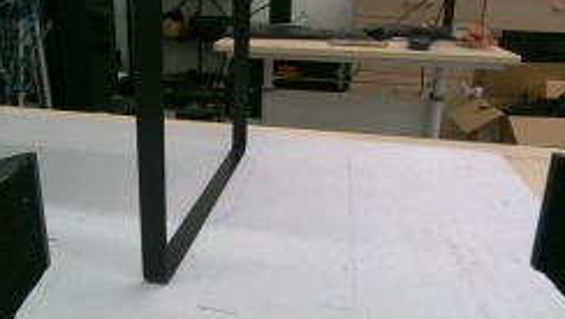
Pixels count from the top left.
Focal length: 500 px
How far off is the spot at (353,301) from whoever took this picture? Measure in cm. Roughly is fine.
23
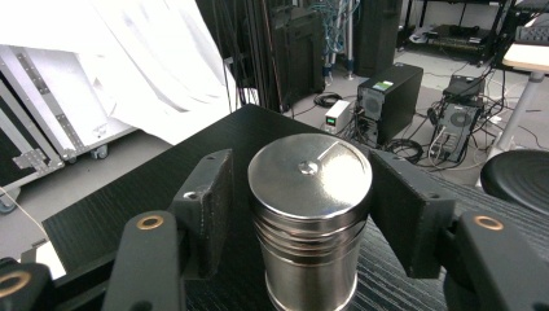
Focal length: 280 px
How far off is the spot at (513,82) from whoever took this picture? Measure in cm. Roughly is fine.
202
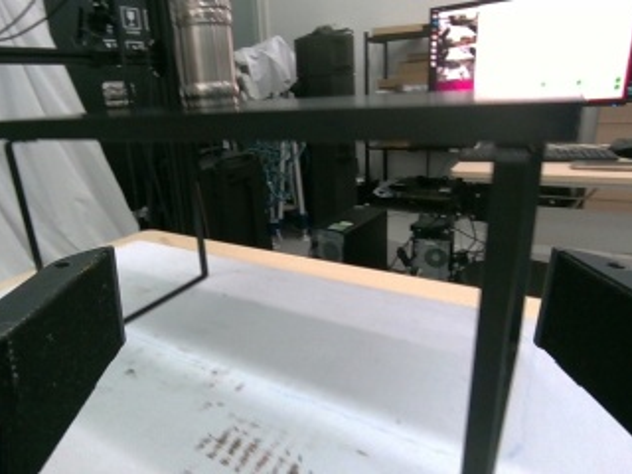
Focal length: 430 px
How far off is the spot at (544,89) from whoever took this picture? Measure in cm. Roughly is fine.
144
